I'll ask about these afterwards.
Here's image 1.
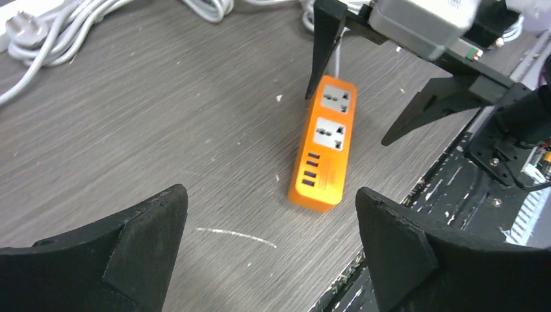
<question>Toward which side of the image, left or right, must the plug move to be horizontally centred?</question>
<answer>right</answer>
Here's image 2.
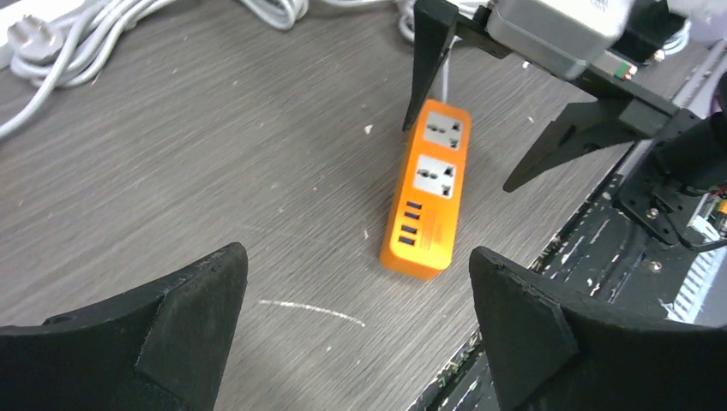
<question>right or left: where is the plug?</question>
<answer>left</answer>
